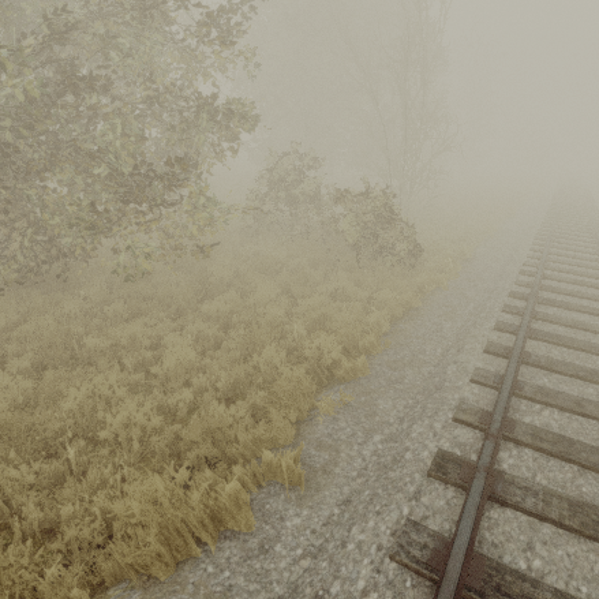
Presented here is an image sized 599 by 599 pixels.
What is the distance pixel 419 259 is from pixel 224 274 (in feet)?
19.1

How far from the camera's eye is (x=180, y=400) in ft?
21.2

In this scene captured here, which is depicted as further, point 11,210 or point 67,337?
point 11,210

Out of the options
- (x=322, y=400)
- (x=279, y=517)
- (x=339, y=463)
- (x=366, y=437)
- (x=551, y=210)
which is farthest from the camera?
(x=551, y=210)

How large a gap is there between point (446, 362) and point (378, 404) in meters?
1.56

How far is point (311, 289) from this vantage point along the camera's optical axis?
9945 mm

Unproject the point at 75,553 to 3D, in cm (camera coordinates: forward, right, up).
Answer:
(432, -191, -217)

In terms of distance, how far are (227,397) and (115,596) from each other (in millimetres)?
3082

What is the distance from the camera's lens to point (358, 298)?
9.55 metres

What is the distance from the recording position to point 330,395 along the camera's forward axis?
6.15m

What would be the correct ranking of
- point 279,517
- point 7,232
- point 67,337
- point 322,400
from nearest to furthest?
point 279,517, point 322,400, point 67,337, point 7,232

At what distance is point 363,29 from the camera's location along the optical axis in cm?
2391

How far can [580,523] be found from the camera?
3.78 metres

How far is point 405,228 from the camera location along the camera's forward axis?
11.5 m

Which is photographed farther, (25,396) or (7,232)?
(7,232)

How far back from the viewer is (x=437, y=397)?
5617mm

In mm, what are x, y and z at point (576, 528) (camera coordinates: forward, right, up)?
(3734, 2372, -1934)

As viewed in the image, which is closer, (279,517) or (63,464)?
(279,517)

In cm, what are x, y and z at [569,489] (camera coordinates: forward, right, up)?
(419, 262, -181)

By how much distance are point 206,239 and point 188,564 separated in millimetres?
9768

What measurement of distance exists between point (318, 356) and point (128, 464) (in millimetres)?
3067

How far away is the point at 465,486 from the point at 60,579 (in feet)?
11.3
